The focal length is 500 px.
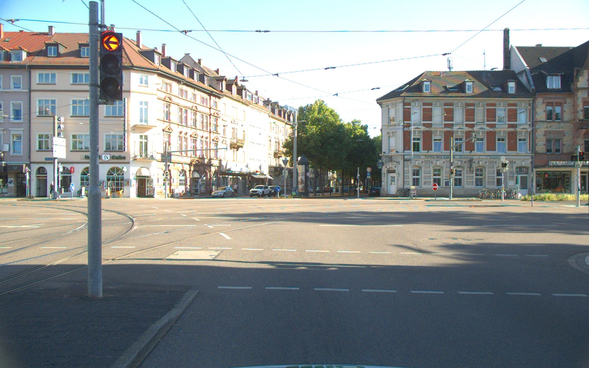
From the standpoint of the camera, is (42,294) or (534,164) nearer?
(42,294)

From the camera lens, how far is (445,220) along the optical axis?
1900 centimetres

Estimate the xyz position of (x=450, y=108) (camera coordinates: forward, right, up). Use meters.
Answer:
(58.06, 17.68, 8.11)

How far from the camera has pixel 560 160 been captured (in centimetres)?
5607

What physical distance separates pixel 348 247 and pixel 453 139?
50030mm

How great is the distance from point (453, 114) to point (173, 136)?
34407 mm

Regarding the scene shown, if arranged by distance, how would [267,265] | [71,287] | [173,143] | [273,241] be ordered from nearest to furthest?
[71,287] < [267,265] < [273,241] < [173,143]

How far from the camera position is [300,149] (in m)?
69.2

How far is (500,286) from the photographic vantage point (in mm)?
7434

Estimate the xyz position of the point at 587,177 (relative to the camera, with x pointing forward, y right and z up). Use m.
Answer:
(63.66, 37.09, 0.44)

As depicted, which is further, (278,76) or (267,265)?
(278,76)

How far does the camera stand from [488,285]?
7.48 meters

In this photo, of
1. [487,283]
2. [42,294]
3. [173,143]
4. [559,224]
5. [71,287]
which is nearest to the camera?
[42,294]

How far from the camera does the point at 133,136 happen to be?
5713cm

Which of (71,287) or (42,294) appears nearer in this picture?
(42,294)

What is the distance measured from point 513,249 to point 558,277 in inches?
135

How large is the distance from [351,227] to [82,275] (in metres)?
10.1

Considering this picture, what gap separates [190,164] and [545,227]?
55644mm

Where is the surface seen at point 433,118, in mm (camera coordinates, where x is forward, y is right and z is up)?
(57929, 15648, 6945)

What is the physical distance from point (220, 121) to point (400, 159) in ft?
102

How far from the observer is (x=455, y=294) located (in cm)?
691

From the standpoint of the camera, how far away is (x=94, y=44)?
6120 millimetres

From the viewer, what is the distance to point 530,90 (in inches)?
2299
